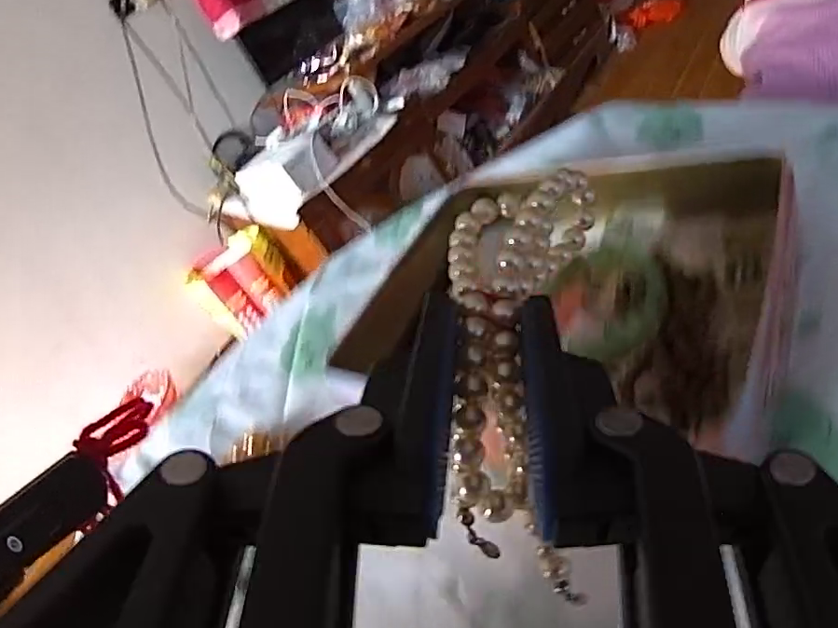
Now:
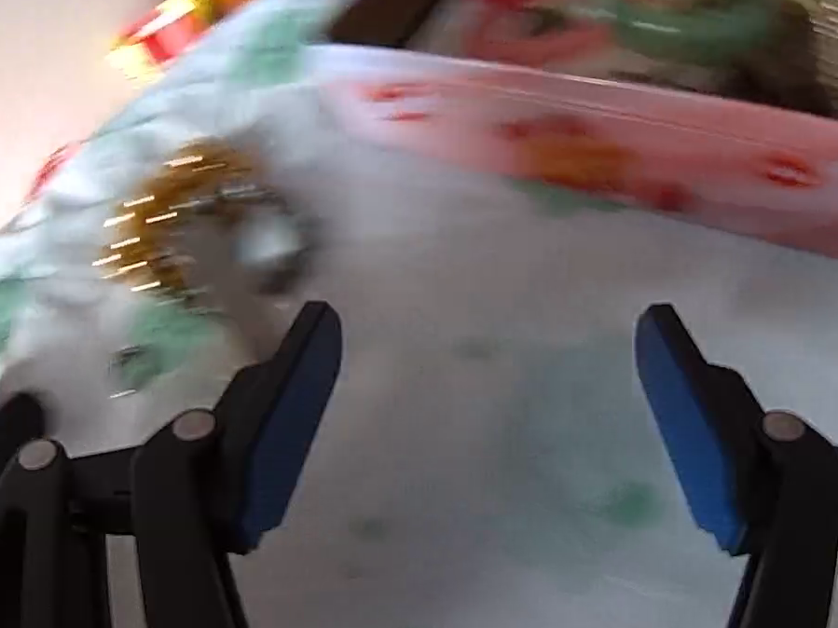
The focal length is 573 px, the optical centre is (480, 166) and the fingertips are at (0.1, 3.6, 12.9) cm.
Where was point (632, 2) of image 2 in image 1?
[564, 315]
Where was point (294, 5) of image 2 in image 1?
[321, 302]
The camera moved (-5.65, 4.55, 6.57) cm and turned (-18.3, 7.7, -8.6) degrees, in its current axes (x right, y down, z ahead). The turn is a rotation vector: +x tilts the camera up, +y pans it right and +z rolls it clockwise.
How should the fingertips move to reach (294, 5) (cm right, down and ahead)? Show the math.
Same point in image 1: (321, 302)
Lens distortion: too large to triangulate
Estimated depth ~ 31.4 cm
Right of the camera ~ -10.9 cm
Down from the camera ~ -9.5 cm
From the fingertips = (right, down, depth) - fingertips = (-10.9, -9.5, 31.4) - (0.1, 3.6, 12.9) = (-11.0, -13.1, 18.5) cm
Is that point where the fingertips would close? no
